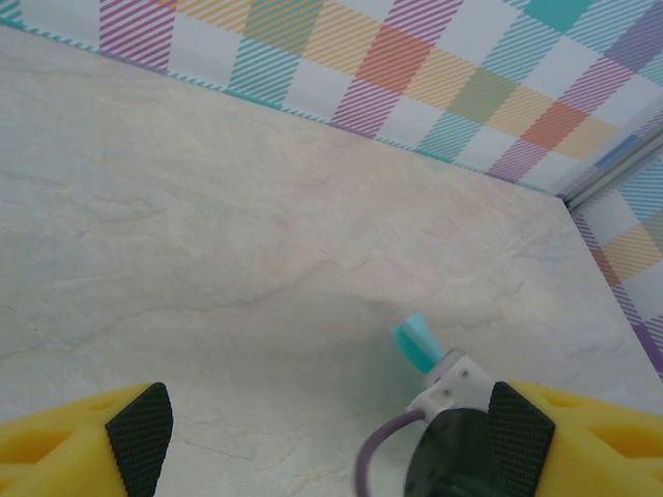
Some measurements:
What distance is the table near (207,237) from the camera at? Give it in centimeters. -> 44.6 centimeters.
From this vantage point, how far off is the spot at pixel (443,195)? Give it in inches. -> 27.1 inches.
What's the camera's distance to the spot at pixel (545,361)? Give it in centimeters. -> 56.3 centimeters.
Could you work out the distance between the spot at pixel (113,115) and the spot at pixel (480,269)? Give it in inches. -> 21.3 inches.
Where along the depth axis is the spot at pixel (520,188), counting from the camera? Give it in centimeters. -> 82.2 centimeters.
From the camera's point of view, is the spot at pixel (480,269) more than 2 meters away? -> No.
